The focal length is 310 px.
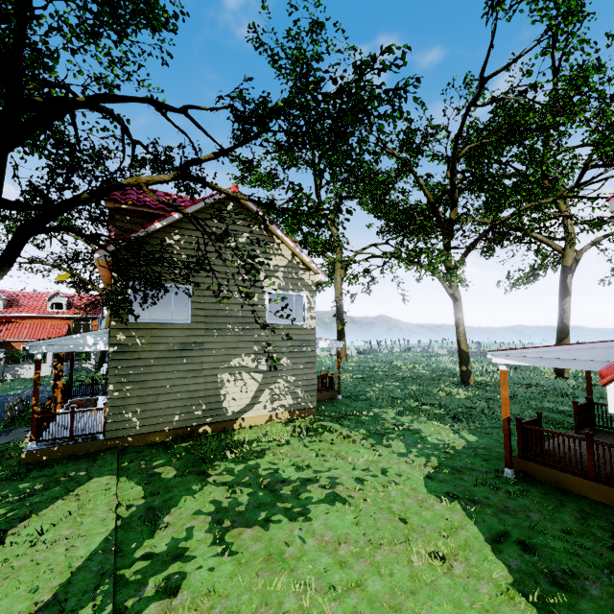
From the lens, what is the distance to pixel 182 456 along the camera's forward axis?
933cm

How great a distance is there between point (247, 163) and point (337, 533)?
35.9ft

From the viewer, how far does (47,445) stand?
9203 millimetres

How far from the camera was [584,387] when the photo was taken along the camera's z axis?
19625 mm

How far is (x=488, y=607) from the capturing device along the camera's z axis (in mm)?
4156

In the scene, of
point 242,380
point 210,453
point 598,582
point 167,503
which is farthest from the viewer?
point 242,380

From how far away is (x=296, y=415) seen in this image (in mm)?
13375

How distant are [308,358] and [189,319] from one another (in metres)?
5.40

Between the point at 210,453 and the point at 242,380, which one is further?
the point at 242,380

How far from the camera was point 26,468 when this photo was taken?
27.2 feet

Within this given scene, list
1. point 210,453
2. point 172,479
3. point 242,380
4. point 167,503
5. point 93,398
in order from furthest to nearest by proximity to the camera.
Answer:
1. point 93,398
2. point 242,380
3. point 210,453
4. point 172,479
5. point 167,503

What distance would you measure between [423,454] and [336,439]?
283cm

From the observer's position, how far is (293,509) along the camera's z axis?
6.47 metres

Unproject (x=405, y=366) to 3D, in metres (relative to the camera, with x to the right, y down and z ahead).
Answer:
(10.18, 6.11, 31.80)

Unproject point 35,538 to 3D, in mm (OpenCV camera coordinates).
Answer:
(-4935, 4219, 5590)

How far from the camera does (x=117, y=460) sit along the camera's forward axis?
29.6 feet

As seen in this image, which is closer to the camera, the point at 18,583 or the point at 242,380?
the point at 18,583

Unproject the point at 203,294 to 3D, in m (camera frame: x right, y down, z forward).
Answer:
(-3.93, -0.49, 11.69)

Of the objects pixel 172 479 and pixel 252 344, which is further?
pixel 252 344

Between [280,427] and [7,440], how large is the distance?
31.7 feet

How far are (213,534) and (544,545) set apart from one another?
587cm

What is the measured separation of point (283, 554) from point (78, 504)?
466cm

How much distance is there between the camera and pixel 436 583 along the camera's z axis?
456cm
